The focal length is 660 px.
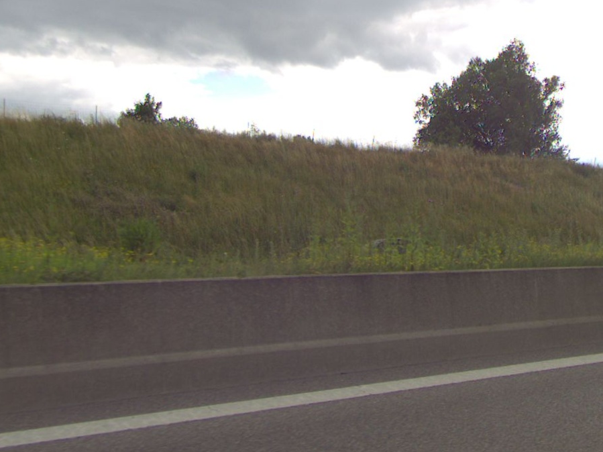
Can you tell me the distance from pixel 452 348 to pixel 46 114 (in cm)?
3948

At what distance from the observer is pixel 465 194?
163 ft

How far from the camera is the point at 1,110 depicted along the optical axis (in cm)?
4091

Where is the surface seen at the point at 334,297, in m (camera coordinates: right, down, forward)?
(0.34, 0.68, 6.58)

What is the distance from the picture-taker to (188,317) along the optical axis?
19.1 feet

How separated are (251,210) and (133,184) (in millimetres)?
6887

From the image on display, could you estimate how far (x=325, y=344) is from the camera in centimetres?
642

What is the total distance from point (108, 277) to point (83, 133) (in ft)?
126

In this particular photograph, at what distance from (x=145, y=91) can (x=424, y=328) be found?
49.4 meters

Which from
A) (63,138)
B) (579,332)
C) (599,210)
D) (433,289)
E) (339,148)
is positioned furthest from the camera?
(599,210)

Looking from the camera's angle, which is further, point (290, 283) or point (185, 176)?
point (185, 176)

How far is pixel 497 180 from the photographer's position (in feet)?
175

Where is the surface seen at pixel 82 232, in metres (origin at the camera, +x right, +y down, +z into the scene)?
(-10.88, 0.28, 33.33)

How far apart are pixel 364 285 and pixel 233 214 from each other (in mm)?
31729

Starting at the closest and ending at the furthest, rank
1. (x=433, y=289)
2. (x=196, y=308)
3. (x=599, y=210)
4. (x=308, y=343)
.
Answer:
1. (x=196, y=308)
2. (x=308, y=343)
3. (x=433, y=289)
4. (x=599, y=210)

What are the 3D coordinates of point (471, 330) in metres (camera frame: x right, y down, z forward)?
(1.89, 1.11, 7.28)

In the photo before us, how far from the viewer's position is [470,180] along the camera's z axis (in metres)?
52.2

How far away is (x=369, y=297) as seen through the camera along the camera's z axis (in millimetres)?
6757

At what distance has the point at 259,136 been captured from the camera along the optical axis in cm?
4903

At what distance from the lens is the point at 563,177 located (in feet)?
193

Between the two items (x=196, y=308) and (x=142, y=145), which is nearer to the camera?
(x=196, y=308)

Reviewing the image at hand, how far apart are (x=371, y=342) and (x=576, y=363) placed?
2.12 m

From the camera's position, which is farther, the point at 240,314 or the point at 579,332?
the point at 579,332
